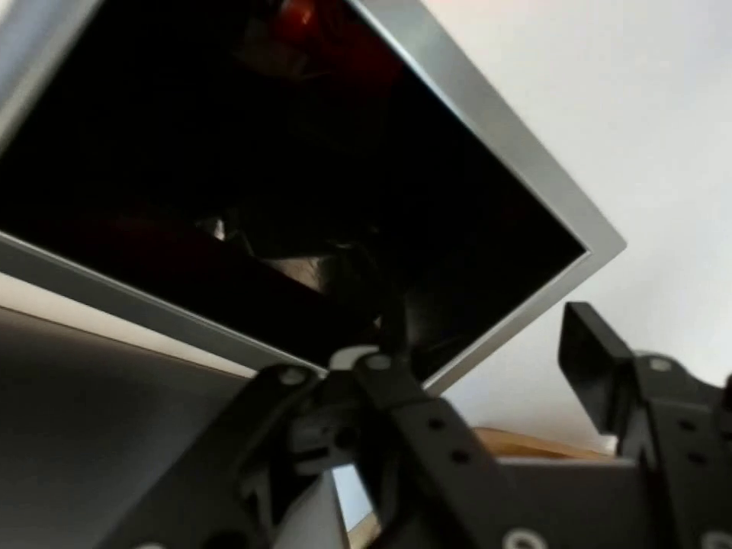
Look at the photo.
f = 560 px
Query: For the log: distance between point (62, 33) and point (80, 489)?
(1) 113 millimetres (2) 50 millimetres (3) 75 millimetres (4) 170 millimetres
Result: (4) 170 millimetres
Query: Need the closer of point (80, 489) and point (173, 428) to the camera.
(1) point (80, 489) (2) point (173, 428)
Result: (1) point (80, 489)
Query: Point (458, 335) — depth?
(1) 340 millimetres (2) 210 millimetres
Result: (1) 340 millimetres
Query: Estimate the real-world distance between point (447, 66) and point (666, 126).
(1) 203 millimetres (2) 46 millimetres (3) 76 millimetres (4) 124 millimetres
Result: (4) 124 millimetres
Query: Guess how far point (447, 66) is from the lens.
(1) 919 millimetres (2) 454 millimetres (3) 224 millimetres
Result: (3) 224 millimetres
